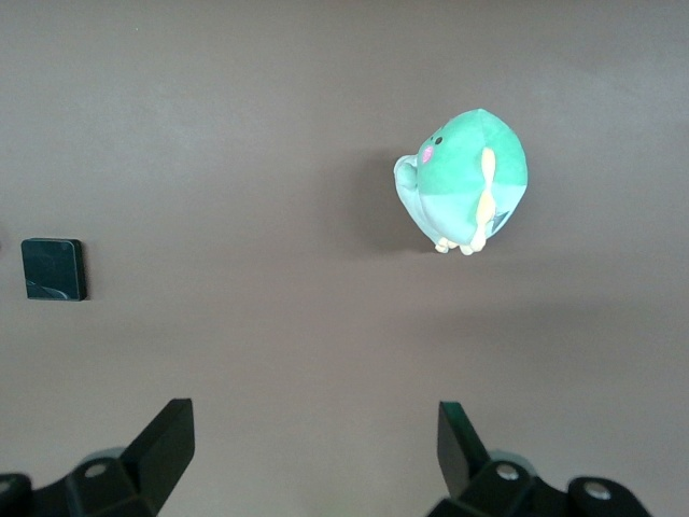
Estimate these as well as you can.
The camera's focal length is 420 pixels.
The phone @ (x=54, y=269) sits 558 mm from the camera.
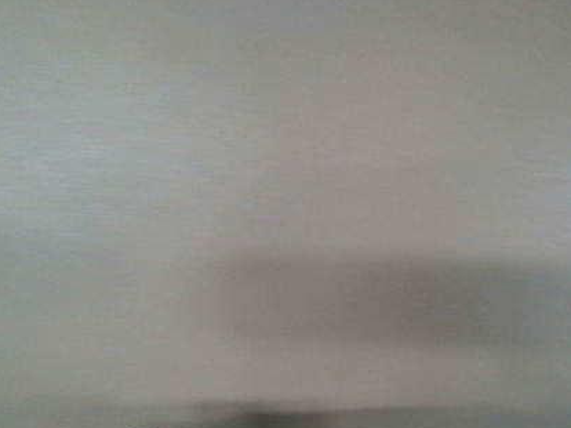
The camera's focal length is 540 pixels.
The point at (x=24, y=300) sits 198 mm from the camera.
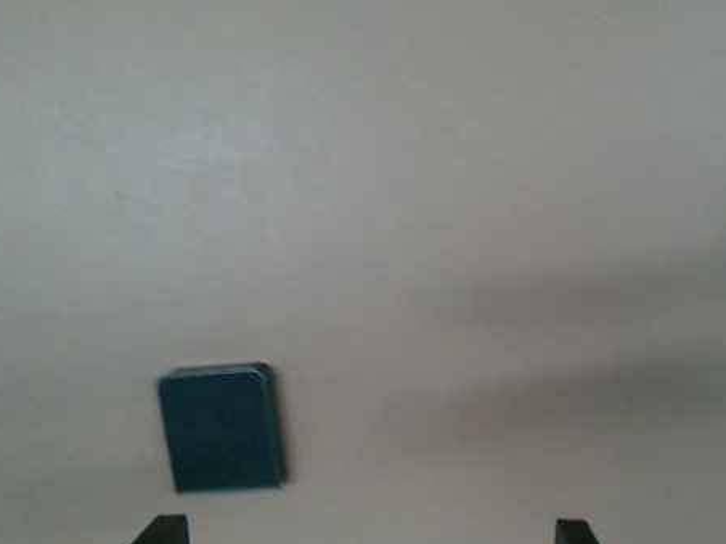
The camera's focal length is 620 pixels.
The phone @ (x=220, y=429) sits 405 mm from the camera.
